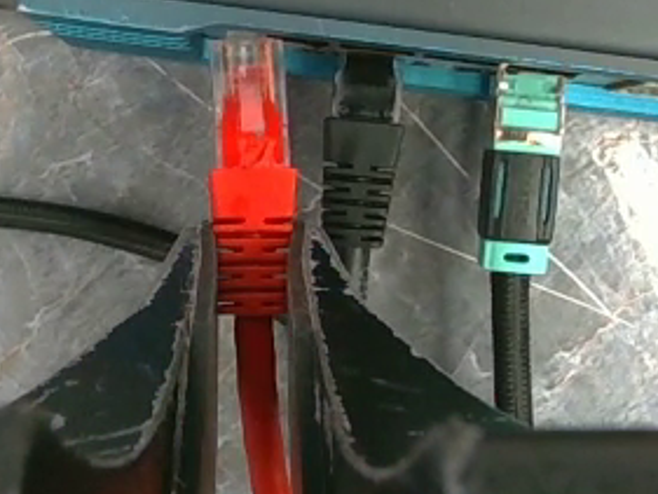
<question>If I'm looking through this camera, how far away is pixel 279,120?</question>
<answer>Approximately 14.1 centimetres.</answer>
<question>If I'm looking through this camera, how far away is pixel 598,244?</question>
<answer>Approximately 18.0 centimetres.</answer>
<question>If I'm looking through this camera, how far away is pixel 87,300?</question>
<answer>Approximately 17.5 centimetres.</answer>
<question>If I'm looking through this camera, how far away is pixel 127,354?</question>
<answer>Approximately 9.4 centimetres.</answer>
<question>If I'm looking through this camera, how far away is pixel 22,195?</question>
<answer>Approximately 17.2 centimetres.</answer>
